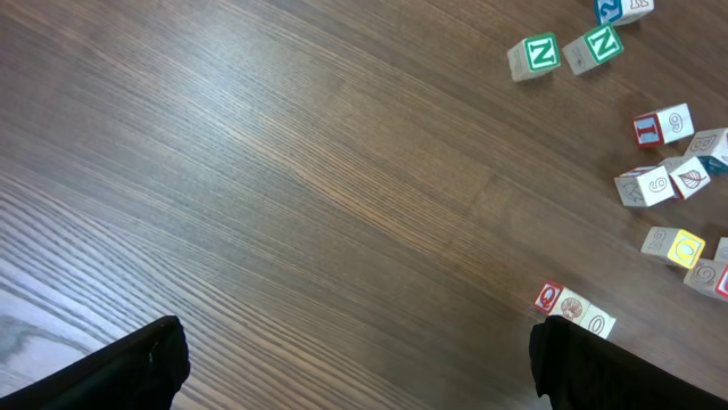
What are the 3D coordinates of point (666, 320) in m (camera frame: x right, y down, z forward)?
(0.307, 0.117, 0.372)

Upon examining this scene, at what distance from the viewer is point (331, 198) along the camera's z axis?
1.114ft

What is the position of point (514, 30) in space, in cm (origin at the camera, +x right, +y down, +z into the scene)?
(14.4, -16.7, 35.0)

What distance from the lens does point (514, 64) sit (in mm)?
343

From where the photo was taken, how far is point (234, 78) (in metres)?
0.329

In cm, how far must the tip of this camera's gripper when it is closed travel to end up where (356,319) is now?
26.0

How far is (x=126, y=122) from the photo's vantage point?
1.058 ft

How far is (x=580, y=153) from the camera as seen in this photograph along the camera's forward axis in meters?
0.359

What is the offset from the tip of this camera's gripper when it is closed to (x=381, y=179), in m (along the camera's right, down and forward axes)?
(0.017, -0.058, 0.248)

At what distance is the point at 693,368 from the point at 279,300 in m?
0.425

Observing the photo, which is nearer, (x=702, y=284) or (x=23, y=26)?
(x=23, y=26)

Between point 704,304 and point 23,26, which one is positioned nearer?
point 23,26

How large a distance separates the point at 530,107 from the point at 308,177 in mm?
222

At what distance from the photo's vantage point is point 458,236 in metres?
0.351

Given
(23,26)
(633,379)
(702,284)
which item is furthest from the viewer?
(702,284)

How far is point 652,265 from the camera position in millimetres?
369

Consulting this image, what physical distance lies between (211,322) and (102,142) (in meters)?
0.185

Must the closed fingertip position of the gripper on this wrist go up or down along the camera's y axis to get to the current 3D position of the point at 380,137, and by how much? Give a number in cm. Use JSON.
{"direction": "up", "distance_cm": 9.7}

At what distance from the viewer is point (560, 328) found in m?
0.088

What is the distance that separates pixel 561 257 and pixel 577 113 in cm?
14.2

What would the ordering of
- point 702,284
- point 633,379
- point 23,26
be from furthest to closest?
point 702,284 > point 23,26 > point 633,379

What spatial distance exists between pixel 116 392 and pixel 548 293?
1.173ft

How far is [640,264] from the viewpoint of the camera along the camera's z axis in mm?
368

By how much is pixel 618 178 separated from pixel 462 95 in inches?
6.83

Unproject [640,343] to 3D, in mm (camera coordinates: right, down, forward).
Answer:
(281, 139, 370)

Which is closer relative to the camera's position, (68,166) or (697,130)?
(68,166)

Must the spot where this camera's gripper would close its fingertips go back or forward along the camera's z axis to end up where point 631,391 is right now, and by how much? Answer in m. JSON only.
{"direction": "back", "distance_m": 0.031}
